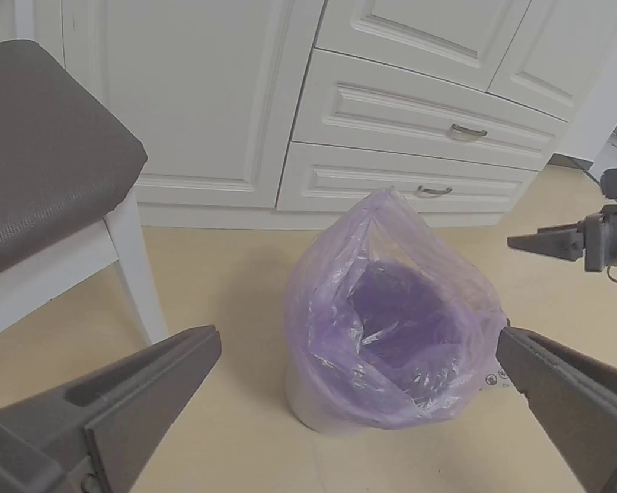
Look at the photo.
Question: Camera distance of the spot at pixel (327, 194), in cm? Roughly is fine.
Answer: Around 69 cm.

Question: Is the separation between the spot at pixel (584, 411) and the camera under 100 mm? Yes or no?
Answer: Yes.

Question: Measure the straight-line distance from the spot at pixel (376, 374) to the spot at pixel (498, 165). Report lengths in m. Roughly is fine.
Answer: Around 0.72 m.

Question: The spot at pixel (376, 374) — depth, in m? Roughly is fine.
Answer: Around 0.27 m.

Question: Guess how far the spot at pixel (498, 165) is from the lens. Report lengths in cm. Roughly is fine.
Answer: Around 72 cm.

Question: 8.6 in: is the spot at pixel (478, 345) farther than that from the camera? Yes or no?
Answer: Yes.

